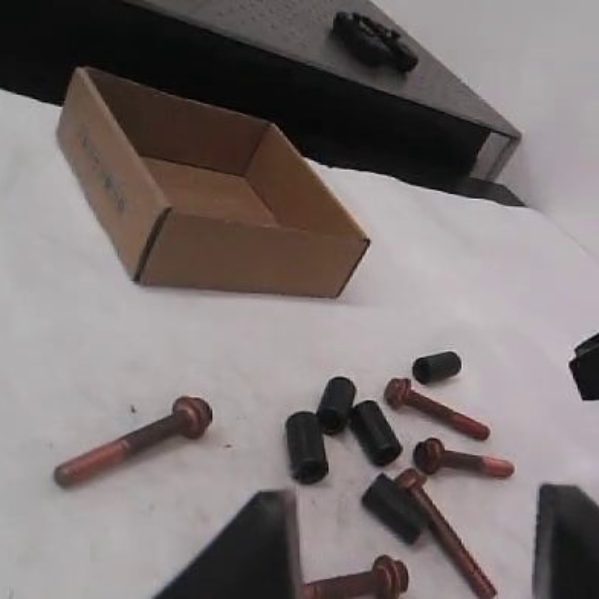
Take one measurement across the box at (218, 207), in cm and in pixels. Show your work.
Actual size ≈ 18.8 cm
Opposite edges: (67, 161), (364, 251)
Apparent size = √((364 - 67)² + (251 - 161)²) = 310 px
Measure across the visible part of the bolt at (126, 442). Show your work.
Actual size ≈ 7.2 cm
Opposite edges: (54, 472), (210, 409)
Apparent size = √((210 - 54)² + (472 - 409)²) = 168 px
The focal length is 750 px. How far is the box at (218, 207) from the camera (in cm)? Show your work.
Depth = focal length · actual size / apparent size = 750 · 18.8 / 310 = 45.5 cm
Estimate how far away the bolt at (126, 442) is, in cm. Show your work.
Depth = focal length · actual size / apparent size = 750 · 7.2 / 168 = 32.1 cm
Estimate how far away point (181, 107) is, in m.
0.521
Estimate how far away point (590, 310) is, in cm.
75.9
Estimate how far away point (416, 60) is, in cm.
88.3
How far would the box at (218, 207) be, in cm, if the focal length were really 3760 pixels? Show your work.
Depth = focal length · actual size / apparent size = 3760 · 18.8 / 310 = 228.0 cm
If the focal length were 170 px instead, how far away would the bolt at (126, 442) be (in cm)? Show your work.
Depth = focal length · actual size / apparent size = 170 · 7.2 / 168 = 7.3 cm
